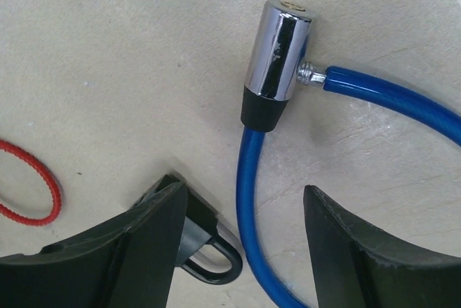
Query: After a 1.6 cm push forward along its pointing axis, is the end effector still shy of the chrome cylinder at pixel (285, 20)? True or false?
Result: true
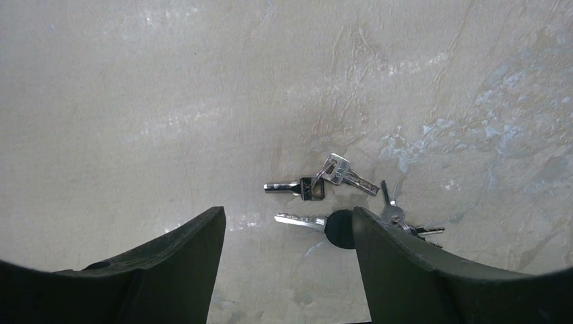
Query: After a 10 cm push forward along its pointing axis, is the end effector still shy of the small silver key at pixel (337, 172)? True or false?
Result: false
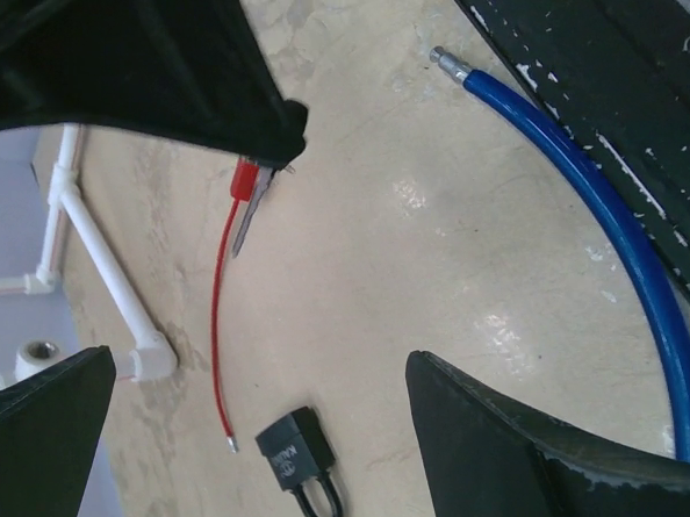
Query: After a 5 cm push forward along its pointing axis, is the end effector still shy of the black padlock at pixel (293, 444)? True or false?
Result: true
